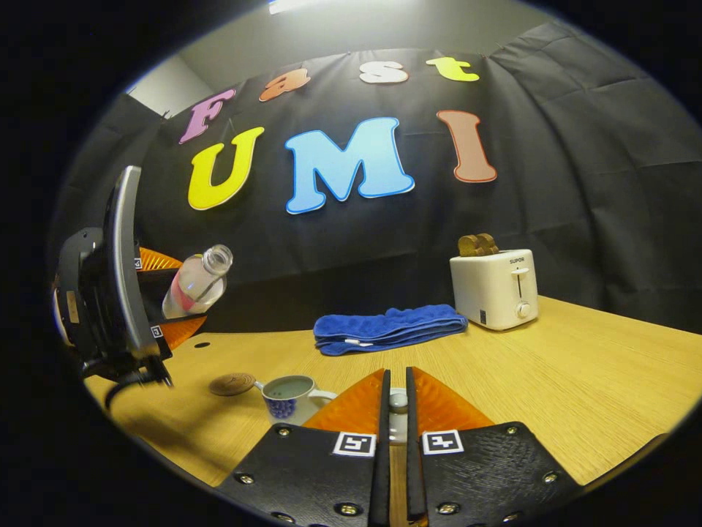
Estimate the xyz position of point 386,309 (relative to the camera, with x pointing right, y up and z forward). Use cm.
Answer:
(9.7, -14.8, 63.9)

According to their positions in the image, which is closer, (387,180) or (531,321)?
(531,321)

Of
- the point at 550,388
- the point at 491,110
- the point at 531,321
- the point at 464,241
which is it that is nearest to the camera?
the point at 550,388

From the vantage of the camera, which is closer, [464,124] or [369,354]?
[369,354]

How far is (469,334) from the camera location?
0.388 m

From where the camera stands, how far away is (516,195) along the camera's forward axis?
1.883ft

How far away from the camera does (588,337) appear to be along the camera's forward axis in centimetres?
19.5

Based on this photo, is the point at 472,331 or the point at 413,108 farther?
the point at 413,108

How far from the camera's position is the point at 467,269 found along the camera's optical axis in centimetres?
45.3

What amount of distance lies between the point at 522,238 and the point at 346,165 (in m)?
0.603

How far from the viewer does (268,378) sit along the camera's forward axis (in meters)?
0.345

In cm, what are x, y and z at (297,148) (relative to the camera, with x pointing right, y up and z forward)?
(-19.8, 43.7, 69.3)

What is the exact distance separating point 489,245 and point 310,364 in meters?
0.460

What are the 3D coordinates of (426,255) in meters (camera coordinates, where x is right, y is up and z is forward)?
(0.207, 0.025, 0.618)

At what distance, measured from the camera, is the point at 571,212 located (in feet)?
1.482

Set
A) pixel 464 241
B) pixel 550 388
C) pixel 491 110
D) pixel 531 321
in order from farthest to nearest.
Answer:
pixel 491 110
pixel 464 241
pixel 531 321
pixel 550 388

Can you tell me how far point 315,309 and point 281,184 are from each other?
0.450m

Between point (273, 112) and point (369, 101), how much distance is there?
0.391m

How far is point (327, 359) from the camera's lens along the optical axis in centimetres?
41.5

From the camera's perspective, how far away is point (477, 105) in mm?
602

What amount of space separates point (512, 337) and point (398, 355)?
0.208 meters

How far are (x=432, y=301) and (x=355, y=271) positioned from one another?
0.786ft

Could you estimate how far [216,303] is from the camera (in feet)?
2.371
